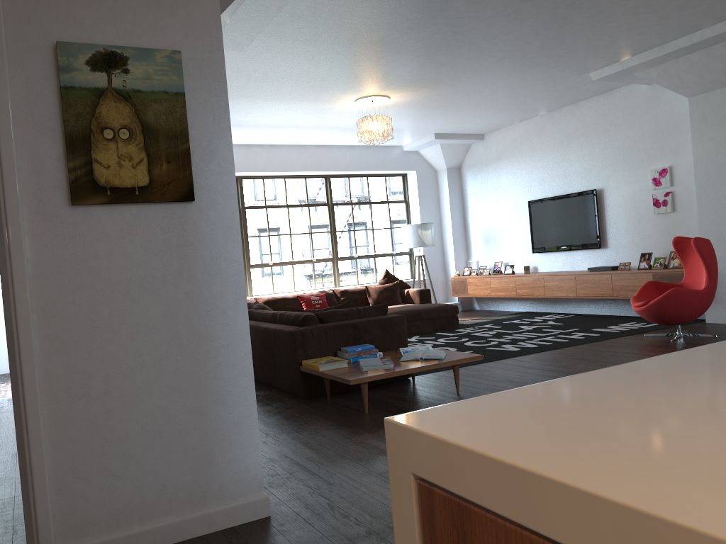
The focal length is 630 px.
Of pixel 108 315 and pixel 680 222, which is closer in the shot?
pixel 108 315

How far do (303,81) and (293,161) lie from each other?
136 inches

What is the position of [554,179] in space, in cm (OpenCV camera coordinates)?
(283, -137, 932)

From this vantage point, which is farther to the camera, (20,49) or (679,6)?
(679,6)

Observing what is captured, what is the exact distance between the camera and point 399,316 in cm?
533

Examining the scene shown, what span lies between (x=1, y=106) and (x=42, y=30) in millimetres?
327

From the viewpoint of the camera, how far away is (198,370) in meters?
2.54

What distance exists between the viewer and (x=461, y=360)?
4529mm

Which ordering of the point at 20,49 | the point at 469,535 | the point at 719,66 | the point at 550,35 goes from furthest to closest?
the point at 719,66, the point at 550,35, the point at 20,49, the point at 469,535

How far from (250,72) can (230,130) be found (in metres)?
3.87

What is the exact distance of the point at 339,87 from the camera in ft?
23.0

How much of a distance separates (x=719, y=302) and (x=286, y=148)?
6.43 m

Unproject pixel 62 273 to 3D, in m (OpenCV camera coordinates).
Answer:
(-1.10, 0.01, 2.31)

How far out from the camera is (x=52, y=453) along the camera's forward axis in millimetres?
2281

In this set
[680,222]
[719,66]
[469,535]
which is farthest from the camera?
[680,222]

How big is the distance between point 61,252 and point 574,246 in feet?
25.8

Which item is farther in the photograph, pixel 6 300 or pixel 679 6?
pixel 679 6

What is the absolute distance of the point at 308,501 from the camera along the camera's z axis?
278 centimetres

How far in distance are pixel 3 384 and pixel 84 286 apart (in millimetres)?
5828

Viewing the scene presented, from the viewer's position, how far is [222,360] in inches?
102

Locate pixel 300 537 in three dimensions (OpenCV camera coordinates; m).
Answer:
(-0.24, 1.02, 2.42)

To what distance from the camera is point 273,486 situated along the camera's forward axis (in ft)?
9.87

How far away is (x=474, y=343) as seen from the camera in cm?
701
